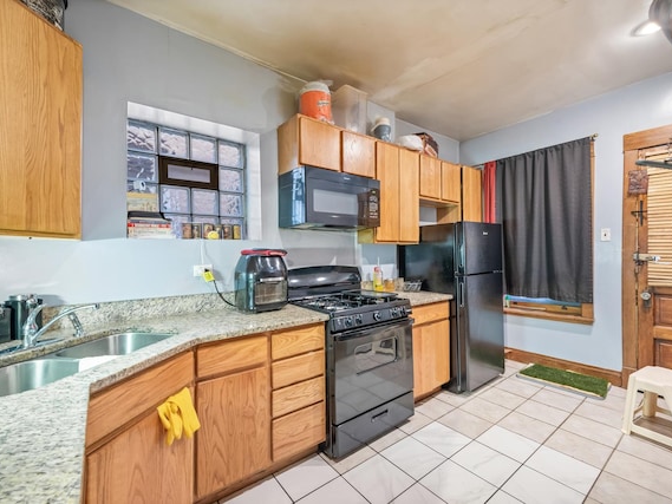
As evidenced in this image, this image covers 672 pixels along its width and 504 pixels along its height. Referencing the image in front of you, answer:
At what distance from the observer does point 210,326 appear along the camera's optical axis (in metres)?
1.64

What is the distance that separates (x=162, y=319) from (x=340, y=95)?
217 cm

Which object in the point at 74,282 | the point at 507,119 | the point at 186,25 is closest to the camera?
the point at 74,282

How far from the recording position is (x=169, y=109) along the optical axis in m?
1.98

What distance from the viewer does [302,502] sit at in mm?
1573

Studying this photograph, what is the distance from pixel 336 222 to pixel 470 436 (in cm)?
180

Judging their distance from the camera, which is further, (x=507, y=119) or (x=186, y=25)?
(x=507, y=119)

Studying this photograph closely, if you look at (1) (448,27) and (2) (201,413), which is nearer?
(2) (201,413)

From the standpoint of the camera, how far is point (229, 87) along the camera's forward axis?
2222 mm

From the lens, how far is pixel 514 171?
136 inches

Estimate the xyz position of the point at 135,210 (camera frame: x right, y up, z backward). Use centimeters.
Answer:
(-136, 28, -207)

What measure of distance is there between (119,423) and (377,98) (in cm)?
302

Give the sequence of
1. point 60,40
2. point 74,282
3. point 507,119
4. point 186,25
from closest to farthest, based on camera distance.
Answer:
1. point 60,40
2. point 74,282
3. point 186,25
4. point 507,119

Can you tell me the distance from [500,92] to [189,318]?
3237 mm

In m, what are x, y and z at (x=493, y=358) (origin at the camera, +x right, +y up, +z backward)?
(1.52, -1.02, -2.91)

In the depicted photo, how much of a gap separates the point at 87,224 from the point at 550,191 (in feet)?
13.0

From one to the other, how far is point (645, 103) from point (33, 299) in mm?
4626

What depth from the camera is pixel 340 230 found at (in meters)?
2.81

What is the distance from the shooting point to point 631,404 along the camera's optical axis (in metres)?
2.09

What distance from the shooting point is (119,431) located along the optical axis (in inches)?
42.4

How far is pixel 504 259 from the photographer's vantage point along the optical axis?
349 cm

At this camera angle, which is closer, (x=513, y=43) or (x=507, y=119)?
(x=513, y=43)

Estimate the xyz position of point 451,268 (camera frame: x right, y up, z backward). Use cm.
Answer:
(106, -15, -275)
